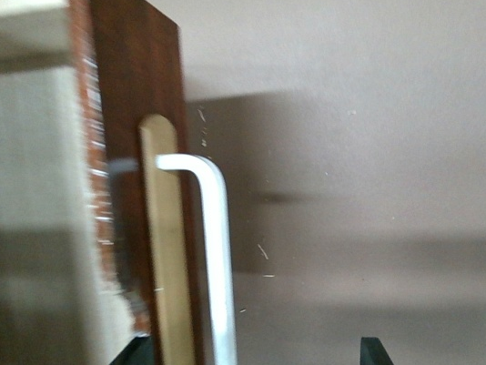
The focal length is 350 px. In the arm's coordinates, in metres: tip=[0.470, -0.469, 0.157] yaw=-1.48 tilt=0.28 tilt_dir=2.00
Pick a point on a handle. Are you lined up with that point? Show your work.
Handle: at (215, 207)
Spot straight below the gripper: (315, 247)
Offset right in the image ≈ -0.026 m
Offset up in the image ≈ 0.062 m
Image right, in the arm's axes = (cos(yaw), sin(yaw)) = (cos(-1.48), sin(-1.48)) = (0.091, -0.996)
Image up, in the arm's axes = (-sin(yaw), cos(yaw)) = (0.996, 0.091)
Move = offset right · image right + offset up · image up = -0.026 · (0.091, -0.996) + 0.062 · (0.996, 0.091) = (0.059, 0.032) m
Goal = tip + move = (0.470, -0.469) + (0.059, 0.032) = (0.529, -0.437) m
Distance to move = √(0.059² + 0.032²) = 0.067 m
Lined up (within 0.02 m)? 0.067 ≥ 0.02, so no
